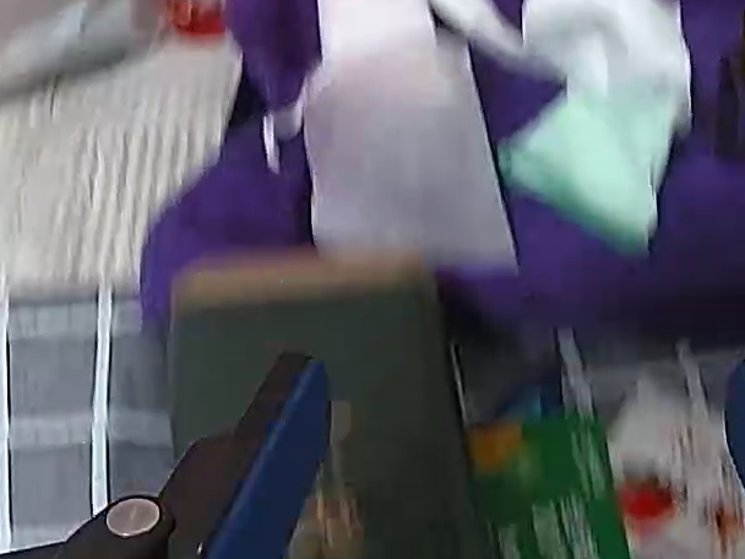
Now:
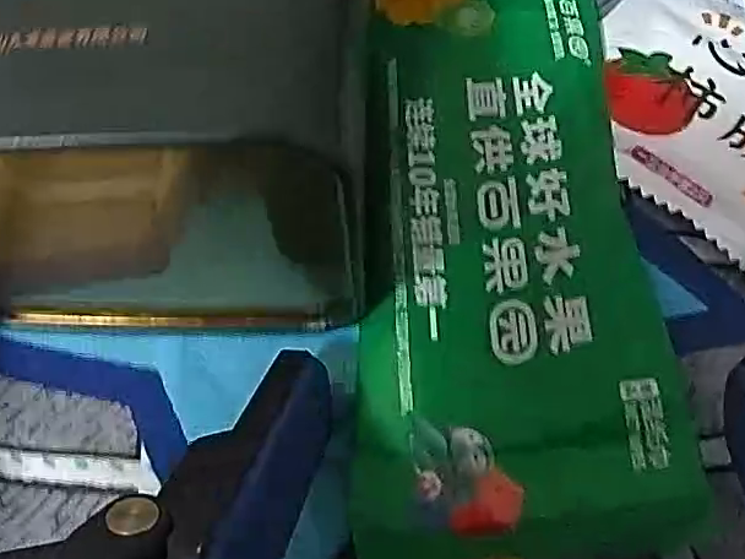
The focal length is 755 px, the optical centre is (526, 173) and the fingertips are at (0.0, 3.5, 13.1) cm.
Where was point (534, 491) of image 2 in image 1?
out of view
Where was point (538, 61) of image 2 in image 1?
[573, 484]
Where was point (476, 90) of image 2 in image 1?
[538, 513]
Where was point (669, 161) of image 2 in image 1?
[661, 547]
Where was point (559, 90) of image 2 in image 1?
[589, 504]
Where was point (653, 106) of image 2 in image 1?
[648, 506]
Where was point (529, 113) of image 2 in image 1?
[574, 528]
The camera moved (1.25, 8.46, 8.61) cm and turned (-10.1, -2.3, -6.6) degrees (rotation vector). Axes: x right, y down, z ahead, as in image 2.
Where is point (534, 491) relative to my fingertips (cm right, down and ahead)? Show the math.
Same point in image 1: out of view, so can't triangulate
Depth by eye: about 10.5 cm
Right of the camera: about 0.1 cm
Down from the camera: about 4.7 cm
From the fingertips = (right, down, depth) - fingertips = (0.1, 4.7, 10.5) - (0.0, 3.5, 13.1) = (0.1, 1.2, -2.6) cm
Is that point where the fingertips would close? maybe
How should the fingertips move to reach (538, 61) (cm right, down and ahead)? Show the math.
Same point in image 1: (573, 484)
Lens distortion: too large to triangulate
Depth by eye: about 15.3 cm
Right of the camera = (x - centre x) * depth / focal length = (538 - 526) * 15.3 / 755 = 0.2 cm
Down from the camera = (y - centre y) * depth / focal length = (61 - 173) * 15.3 / 755 = -2.3 cm
From the fingertips = (right, down, depth) - fingertips = (0.2, -2.3, 15.3) - (0.0, 3.5, 13.1) = (0.2, -5.8, 2.2) cm
Is that point where the fingertips would close? no
